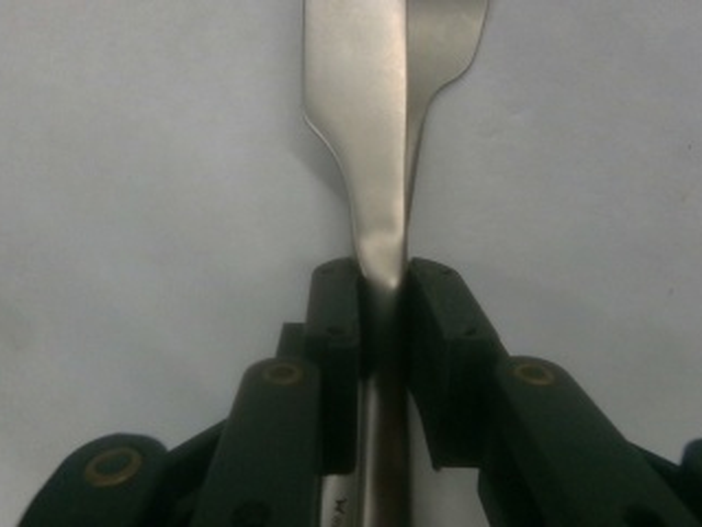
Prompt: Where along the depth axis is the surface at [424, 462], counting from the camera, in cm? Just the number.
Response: 9.3

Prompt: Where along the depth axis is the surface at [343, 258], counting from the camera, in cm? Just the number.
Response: 10.5

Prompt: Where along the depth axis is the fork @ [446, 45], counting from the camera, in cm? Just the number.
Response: 8.9

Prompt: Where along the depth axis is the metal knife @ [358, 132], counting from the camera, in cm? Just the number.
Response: 8.8

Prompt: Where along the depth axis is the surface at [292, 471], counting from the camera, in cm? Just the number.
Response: 5.1

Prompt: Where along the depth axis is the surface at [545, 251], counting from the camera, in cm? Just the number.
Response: 11.2

